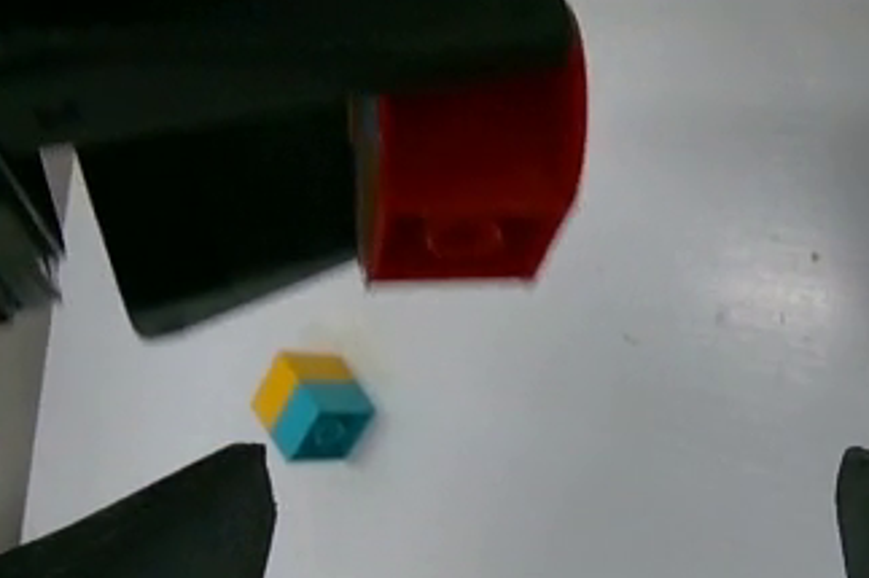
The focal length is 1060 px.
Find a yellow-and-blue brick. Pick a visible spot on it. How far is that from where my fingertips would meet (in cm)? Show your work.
Where the fingertips would meet: pixel (549, 475), depth ≈ 14.9 cm
Yellow-and-blue brick: pixel (313, 407), depth ≈ 44.5 cm
Forward = object depth − fingertip depth = 44.5 − 14.9 = 29.6 cm
Right of the fingertips ≈ -11.1 cm
Down from the fingertips ≈ 1.0 cm
Distance = √(forward² + right² + down²) = √(29.6² + (-11.1)² + 1.0²) = 31.6 cm
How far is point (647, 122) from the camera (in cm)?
38.5
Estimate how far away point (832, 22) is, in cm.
34.3
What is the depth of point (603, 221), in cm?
39.5
